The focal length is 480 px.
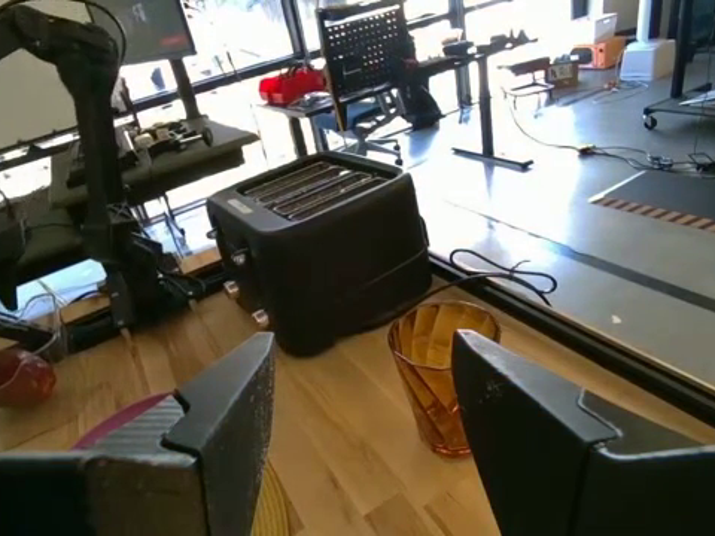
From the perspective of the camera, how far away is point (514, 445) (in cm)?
7.9

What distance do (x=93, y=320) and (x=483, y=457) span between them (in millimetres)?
783

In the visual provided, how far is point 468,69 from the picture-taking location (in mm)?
4332

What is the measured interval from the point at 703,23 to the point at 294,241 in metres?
4.597

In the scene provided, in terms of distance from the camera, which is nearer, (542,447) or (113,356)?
(542,447)

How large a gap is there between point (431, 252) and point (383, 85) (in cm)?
216.7

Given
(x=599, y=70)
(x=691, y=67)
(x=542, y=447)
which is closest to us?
(x=542, y=447)

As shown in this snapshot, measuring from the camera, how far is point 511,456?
81mm

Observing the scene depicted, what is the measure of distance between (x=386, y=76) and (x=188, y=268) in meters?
2.139

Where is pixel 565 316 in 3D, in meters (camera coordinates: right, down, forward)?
(0.227, 0.053, 0.549)

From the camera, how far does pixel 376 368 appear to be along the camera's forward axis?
554 millimetres

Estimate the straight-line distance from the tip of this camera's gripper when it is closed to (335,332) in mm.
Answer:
490

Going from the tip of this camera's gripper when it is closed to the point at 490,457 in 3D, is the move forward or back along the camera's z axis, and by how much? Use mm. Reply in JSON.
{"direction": "back", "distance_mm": 21}

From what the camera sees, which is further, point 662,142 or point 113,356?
point 662,142

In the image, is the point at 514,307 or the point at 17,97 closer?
the point at 514,307

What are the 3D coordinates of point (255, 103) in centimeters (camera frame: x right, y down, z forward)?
(-66.6, -107.0, 309.6)

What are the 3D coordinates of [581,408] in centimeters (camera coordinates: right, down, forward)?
(3.2, 2.0, 7.1)

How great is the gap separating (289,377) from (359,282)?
14.1 centimetres

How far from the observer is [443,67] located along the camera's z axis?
112.38 inches

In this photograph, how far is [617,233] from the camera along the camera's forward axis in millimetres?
2453

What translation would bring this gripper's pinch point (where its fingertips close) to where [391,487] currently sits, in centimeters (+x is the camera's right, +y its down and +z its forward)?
(2.6, 17.1, 30.8)

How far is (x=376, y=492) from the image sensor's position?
0.416 metres

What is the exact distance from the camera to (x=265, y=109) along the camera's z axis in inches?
115.08

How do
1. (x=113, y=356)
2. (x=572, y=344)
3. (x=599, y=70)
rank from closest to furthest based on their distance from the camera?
(x=572, y=344)
(x=113, y=356)
(x=599, y=70)

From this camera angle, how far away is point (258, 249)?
0.530 meters

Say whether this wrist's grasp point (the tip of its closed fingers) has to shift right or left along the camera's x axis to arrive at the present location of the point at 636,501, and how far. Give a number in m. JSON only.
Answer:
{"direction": "right", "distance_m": 0.028}

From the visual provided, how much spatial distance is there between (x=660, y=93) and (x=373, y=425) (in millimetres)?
4690
